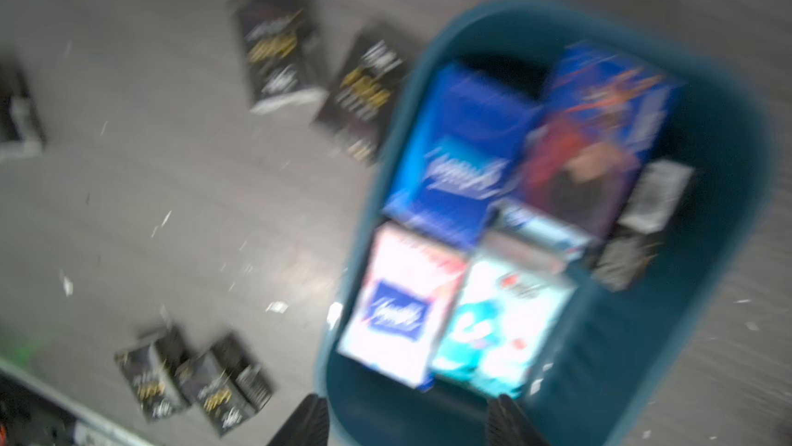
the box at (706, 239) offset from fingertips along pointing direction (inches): 3
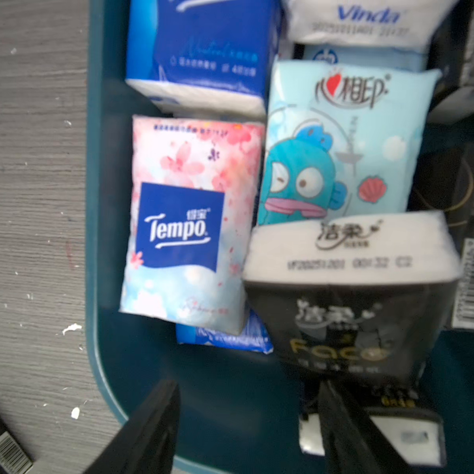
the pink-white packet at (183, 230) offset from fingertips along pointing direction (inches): 1
